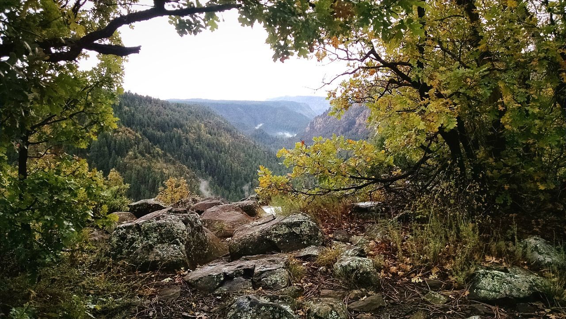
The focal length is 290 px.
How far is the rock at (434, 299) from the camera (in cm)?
376.4
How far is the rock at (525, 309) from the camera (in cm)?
345.1
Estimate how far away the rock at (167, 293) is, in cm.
438.1
